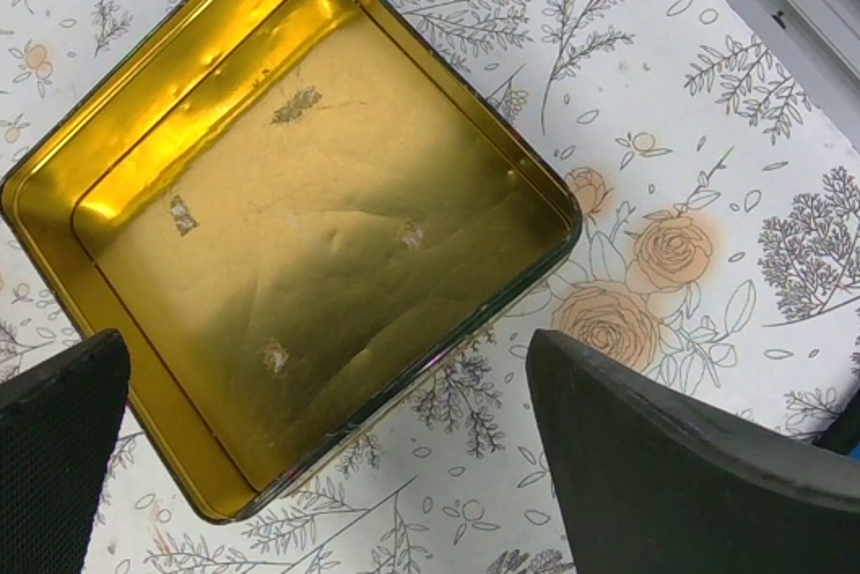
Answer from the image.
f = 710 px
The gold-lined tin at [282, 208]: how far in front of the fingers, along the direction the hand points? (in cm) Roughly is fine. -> around 13 cm
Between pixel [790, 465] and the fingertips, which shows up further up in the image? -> the fingertips
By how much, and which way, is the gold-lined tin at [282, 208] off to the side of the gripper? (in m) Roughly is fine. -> left 0.02 m
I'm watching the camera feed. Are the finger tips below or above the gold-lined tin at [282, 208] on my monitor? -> below
